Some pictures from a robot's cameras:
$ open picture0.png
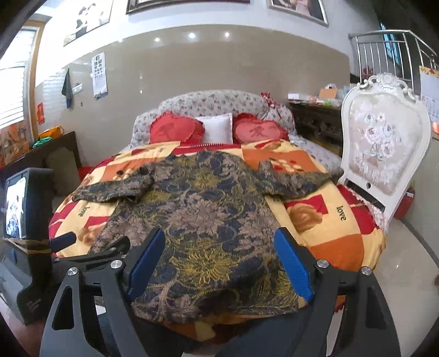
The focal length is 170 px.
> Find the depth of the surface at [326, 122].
around 106.5 centimetres
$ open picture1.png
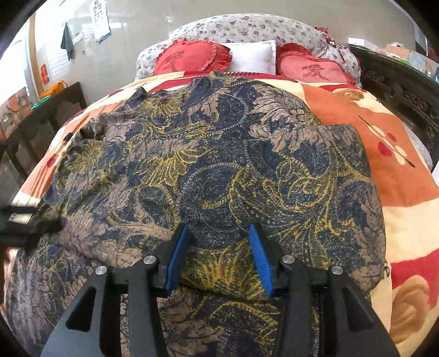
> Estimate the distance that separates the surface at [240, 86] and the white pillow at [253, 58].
around 57.0 centimetres
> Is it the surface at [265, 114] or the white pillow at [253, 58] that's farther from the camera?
the white pillow at [253, 58]
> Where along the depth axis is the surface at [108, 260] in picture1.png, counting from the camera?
around 10.6 centimetres
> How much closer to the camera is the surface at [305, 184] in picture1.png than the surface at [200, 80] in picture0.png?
124.7 centimetres
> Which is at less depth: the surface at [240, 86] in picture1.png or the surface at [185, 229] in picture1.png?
the surface at [185, 229] in picture1.png
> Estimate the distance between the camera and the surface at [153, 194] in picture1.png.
around 14.9 centimetres
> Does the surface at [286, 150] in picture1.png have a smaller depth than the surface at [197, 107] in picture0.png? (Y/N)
Y
